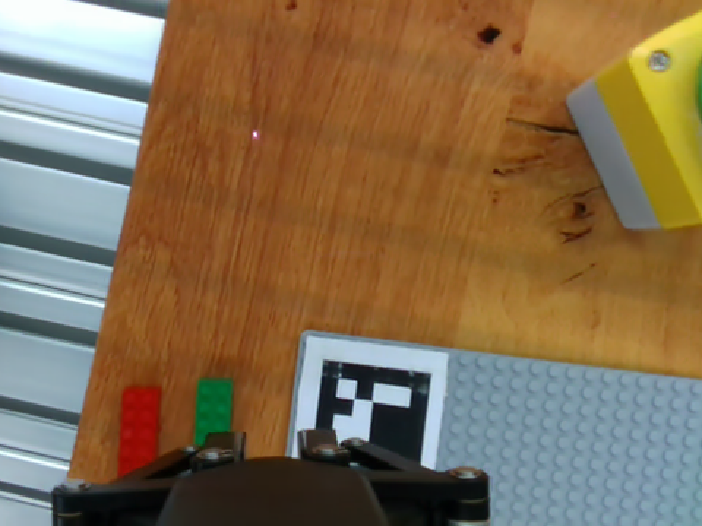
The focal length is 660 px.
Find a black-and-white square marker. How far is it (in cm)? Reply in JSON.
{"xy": [367, 382], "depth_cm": 30.5}
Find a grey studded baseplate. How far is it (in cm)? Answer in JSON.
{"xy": [601, 444], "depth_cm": 30.1}
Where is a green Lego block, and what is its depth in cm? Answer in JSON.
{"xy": [215, 389], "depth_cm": 30.3}
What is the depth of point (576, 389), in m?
0.30
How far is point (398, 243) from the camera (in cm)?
30.7
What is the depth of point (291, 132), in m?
0.31
